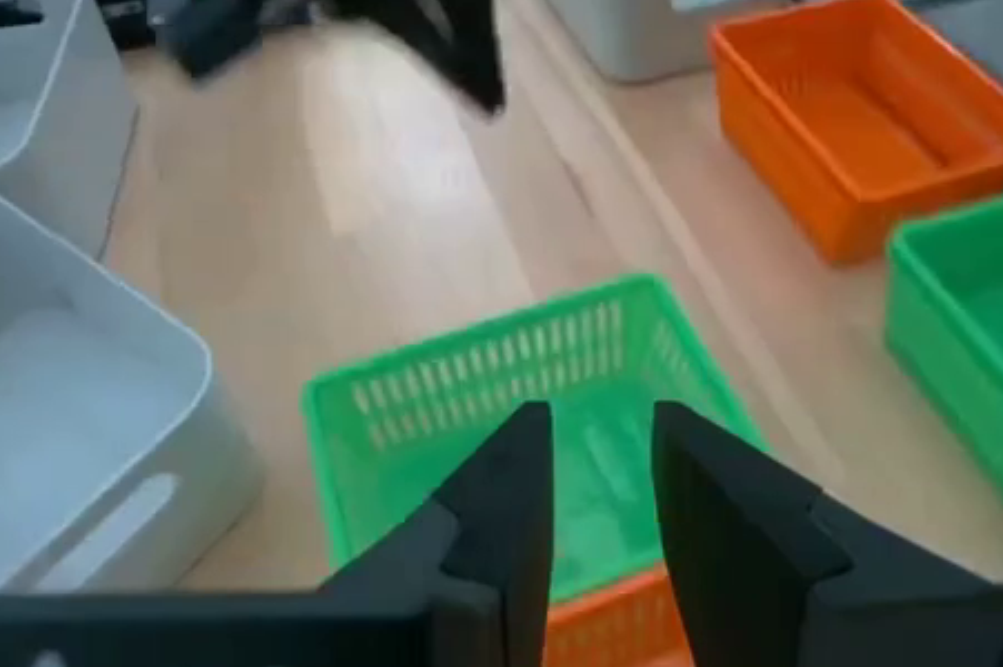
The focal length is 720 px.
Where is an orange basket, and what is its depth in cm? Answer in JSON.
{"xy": [870, 121], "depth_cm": 43.4}
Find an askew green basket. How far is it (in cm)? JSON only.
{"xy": [599, 352], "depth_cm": 32.8}
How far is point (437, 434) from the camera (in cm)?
32.6
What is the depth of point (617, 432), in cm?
32.4
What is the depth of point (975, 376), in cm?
29.3
